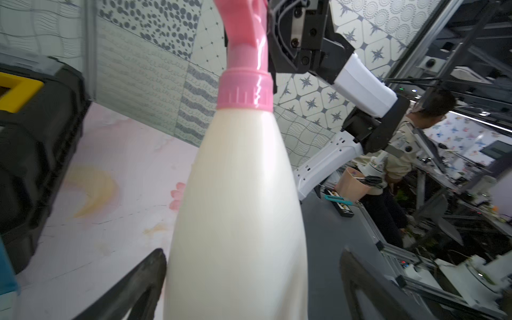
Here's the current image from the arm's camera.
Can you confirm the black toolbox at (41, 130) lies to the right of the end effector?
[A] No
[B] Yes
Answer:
A
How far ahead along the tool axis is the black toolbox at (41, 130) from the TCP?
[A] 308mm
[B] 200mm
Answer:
B
